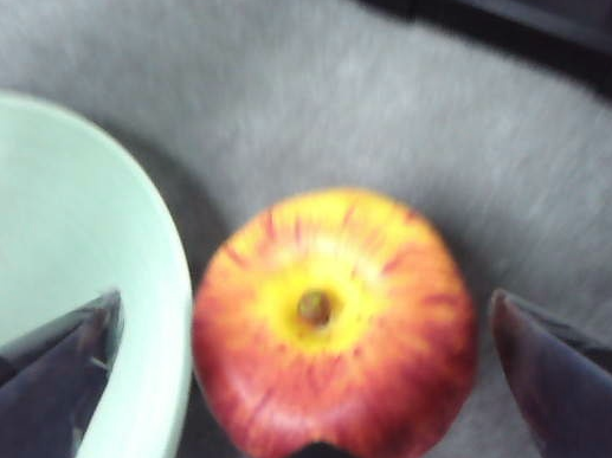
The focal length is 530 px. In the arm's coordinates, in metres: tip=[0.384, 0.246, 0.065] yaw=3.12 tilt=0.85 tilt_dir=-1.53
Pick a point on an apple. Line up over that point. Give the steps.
Apple: at (332, 329)
Where the gripper would land: (310, 306)
Error right in the picture ≈ 0.006 m
Error up in the picture ≈ -0.011 m
Picture right, in the arm's axes = (cos(yaw), sin(yaw)) = (cos(3.12), sin(3.12)) = (-1.000, 0.022)
Picture up, in the arm's axes = (-sin(yaw), cos(yaw)) = (-0.022, -1.000)
Move = error right × picture right + error up × picture up = 0.006 × (-1.000, 0.022) + (-0.011) × (-0.022, -1.000) = (-0.006, 0.011) m
New position = tip + move = (0.384, 0.246) + (-0.006, 0.011) = (0.378, 0.257) m
Length of the move = √((-0.006)² + 0.011²) = 0.013 m
Lined up before the move (within 0.02 m)? 0.013 < 0.02, so yes
